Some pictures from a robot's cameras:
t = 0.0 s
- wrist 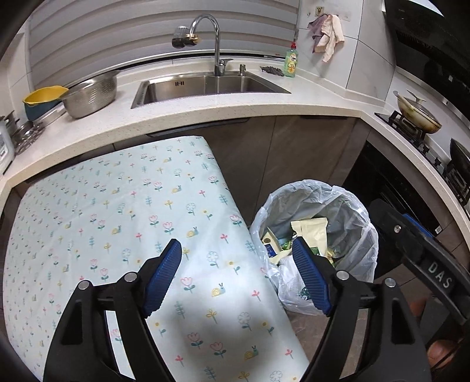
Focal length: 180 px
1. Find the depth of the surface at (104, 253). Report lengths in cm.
approx. 22.2cm
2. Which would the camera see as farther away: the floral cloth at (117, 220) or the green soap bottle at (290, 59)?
the green soap bottle
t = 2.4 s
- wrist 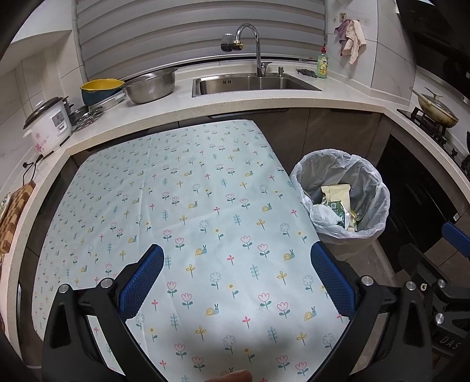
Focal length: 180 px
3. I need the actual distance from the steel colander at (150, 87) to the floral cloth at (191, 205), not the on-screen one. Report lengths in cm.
approx. 58.8cm
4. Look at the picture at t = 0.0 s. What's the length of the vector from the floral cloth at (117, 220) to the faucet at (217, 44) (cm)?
approx. 83.1cm
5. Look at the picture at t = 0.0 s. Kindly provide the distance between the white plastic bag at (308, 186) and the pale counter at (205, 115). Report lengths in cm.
approx. 31.4cm
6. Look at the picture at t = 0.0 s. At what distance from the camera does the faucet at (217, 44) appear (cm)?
approx. 63.6cm
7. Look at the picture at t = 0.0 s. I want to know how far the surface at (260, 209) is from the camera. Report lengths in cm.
approx. 30.1cm
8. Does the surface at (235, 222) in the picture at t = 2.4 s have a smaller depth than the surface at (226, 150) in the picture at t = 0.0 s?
yes
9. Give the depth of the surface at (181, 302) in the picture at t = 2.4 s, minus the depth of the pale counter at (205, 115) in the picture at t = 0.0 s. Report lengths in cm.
-23.2cm
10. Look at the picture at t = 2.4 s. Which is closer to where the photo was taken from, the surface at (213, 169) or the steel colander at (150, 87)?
the surface at (213, 169)
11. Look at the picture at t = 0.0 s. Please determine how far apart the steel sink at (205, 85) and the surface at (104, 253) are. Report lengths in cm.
approx. 86.7cm
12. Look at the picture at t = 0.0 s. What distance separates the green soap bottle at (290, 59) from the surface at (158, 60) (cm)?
approx. 72.8cm
